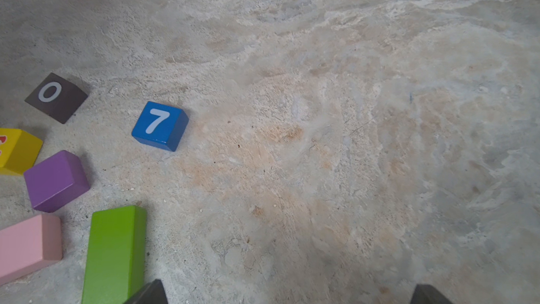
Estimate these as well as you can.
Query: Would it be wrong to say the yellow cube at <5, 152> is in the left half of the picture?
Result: no
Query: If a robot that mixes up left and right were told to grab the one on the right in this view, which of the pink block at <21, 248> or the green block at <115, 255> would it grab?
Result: the pink block
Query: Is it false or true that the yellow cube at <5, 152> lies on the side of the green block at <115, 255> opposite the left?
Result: false
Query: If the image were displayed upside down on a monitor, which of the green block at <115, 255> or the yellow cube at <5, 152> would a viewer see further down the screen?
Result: the yellow cube
